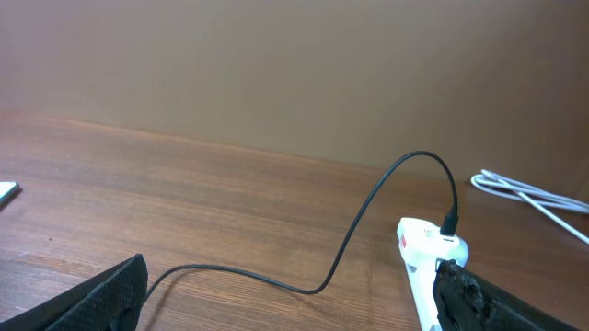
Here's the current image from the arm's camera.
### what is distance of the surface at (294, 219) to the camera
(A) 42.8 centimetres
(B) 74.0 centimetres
A

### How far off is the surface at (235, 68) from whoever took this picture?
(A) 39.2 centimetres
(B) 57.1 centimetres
B

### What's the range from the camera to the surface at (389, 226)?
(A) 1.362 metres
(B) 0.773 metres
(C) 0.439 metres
C

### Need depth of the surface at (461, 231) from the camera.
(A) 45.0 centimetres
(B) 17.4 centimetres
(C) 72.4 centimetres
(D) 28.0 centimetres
A

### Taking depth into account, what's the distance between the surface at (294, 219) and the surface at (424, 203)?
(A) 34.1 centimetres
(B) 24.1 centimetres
B

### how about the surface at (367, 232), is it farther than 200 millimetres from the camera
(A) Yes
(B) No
A

